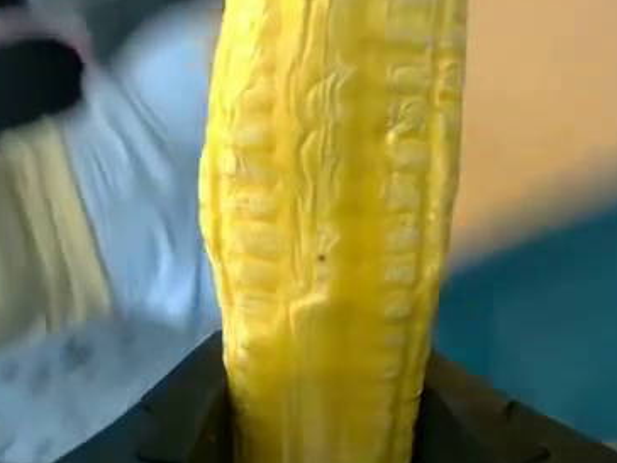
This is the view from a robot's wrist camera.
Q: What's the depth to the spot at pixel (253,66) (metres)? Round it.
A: Along the camera's viewing axis, the spot at pixel (253,66) is 0.07 m out.
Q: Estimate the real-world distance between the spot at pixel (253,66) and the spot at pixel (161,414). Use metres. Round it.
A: distance from the spot at pixel (253,66) to the spot at pixel (161,414) is roughly 0.05 m
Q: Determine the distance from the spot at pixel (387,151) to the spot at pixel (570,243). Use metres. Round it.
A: distance from the spot at pixel (387,151) to the spot at pixel (570,243) is roughly 0.18 m
